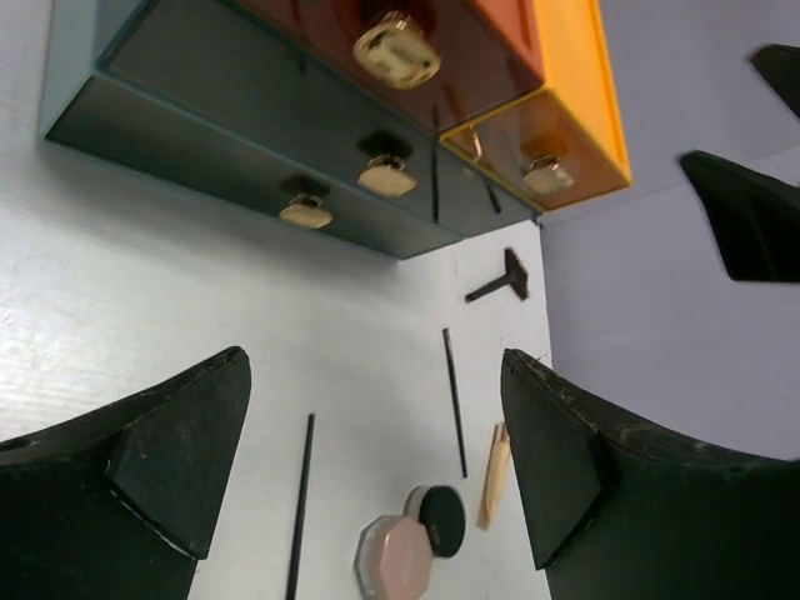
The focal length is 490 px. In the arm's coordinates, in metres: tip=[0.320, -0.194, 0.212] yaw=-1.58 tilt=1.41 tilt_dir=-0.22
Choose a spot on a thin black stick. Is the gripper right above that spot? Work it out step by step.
Thin black stick: pixel (445, 331)
Going straight down, the gripper lands at: (92, 428)
Offset right in the picture ≈ 0.339 m
Offset up in the picture ≈ 0.156 m
Picture right, in the arm's axes = (cos(yaw), sin(yaw)) = (cos(-1.58), sin(-1.58)) = (-0.009, -1.000)
Picture up, in the arm's axes = (-sin(yaw), cos(yaw)) = (1.000, -0.009)
Move = offset right · picture right + offset up · picture up = 0.339 · (-0.009, -1.000) + 0.156 · (1.000, -0.009) = (0.153, -0.340) m
New position = tip + move = (0.320, -0.194) + (0.153, -0.340) = (0.473, -0.534) m
Length of the move = √(0.153² + (-0.340)²) = 0.373 m
Lined up (within 0.02 m)? 0.373 ≥ 0.02, so no
